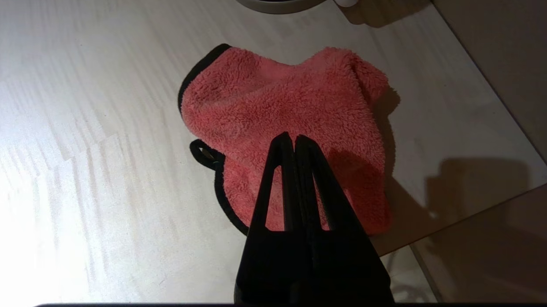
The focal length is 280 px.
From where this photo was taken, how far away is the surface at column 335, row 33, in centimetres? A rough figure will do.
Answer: 26
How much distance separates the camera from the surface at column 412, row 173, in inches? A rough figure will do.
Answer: 9
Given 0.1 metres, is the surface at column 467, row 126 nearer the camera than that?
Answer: No.
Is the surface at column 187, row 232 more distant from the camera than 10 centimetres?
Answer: Yes.
